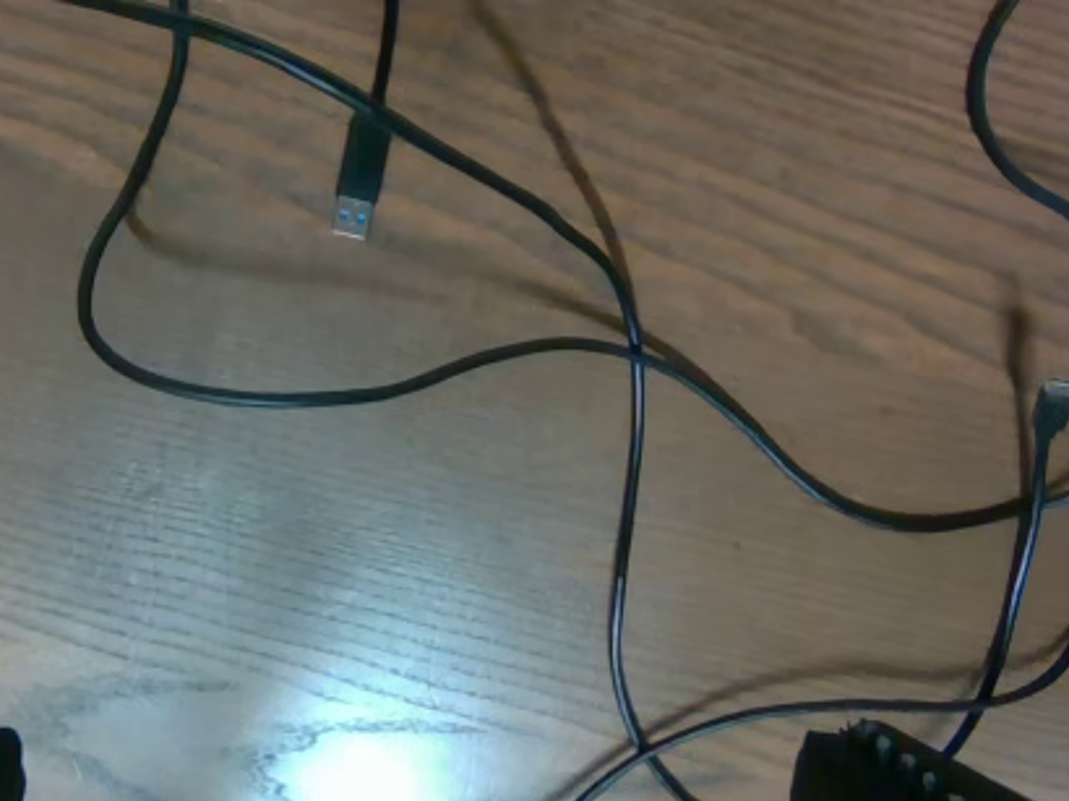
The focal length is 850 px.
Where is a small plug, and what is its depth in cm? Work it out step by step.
Pixel: (368, 139)
Opposite edges: (349, 236), (372, 121)
Span in pixels = √((372 - 349)² + (236 - 121)²) = 117 px
True span ≈ 4.0 cm
Distance = focal length × true span / span in pixels = 850 × 4.0 / 117 = 29.1 cm
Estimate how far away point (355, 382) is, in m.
0.318
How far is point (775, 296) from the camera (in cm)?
31.6
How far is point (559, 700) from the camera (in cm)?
35.2
